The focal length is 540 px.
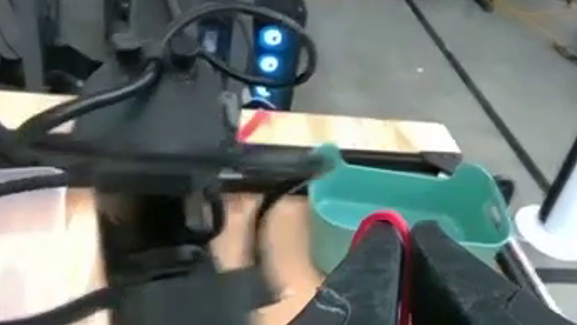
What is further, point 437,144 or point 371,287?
point 437,144

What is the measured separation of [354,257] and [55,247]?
0.501 meters

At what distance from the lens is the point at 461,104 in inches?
106.42

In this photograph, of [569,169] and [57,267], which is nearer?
[57,267]

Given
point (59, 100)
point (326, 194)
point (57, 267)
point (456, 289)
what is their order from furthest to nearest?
point (59, 100), point (326, 194), point (57, 267), point (456, 289)

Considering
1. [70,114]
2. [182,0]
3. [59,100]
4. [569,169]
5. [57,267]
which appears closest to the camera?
[70,114]

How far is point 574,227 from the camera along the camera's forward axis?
1.868 metres

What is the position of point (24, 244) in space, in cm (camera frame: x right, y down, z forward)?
(-23.9, 7.5, 52.9)

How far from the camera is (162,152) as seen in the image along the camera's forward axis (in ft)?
0.733

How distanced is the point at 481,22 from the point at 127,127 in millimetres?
4016

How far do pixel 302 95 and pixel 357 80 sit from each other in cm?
38.0

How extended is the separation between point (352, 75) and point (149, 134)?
8.583 feet

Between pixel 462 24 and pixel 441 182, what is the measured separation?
3.429 m

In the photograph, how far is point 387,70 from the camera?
9.517ft

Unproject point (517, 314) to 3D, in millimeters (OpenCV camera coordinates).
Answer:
(29, 19, 65)

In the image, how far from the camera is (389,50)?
10.266 ft

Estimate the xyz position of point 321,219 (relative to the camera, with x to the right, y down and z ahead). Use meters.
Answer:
(0.031, 0.052, 0.503)

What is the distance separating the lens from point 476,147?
2359 mm

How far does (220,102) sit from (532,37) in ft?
13.304

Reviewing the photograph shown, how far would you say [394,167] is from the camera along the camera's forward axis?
2.292 ft

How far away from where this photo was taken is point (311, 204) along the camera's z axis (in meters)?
0.514

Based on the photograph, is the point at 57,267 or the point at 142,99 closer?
the point at 142,99

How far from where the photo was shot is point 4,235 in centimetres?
53.4
